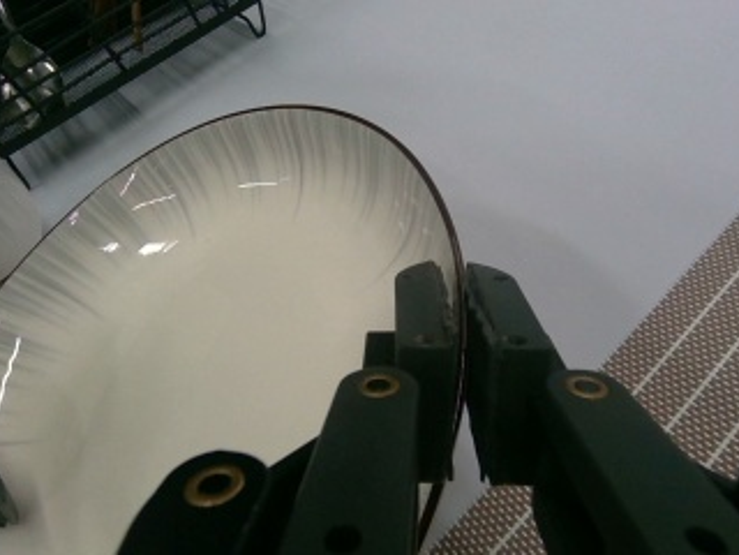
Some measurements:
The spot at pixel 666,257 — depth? about 169 millimetres
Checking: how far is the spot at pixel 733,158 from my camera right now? about 184 millimetres
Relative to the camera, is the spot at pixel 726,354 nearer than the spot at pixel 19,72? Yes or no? yes
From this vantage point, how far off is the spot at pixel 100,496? about 174 millimetres
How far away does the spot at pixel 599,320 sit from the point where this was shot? about 163 millimetres
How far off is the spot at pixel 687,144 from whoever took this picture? about 195 millimetres
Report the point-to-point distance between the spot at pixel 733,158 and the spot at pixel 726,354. about 88 millimetres
